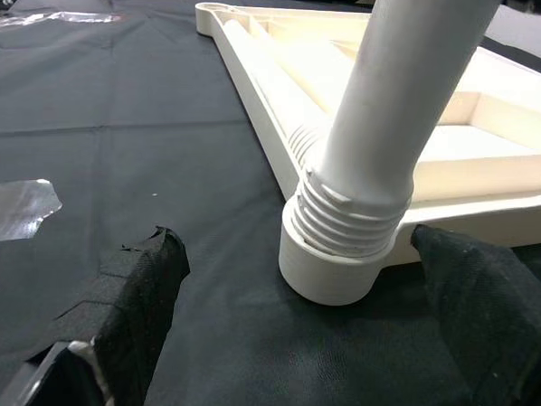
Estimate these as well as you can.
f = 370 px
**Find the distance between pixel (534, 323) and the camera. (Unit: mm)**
Roughly 61 millimeters

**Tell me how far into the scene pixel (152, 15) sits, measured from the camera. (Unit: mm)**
Roughly 577 millimeters

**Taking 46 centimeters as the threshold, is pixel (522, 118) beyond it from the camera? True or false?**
False

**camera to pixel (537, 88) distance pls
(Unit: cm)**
Roughly 34.0 centimeters

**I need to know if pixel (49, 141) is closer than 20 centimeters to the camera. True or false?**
False

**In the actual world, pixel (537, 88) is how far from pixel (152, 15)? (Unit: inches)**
Roughly 20.8 inches

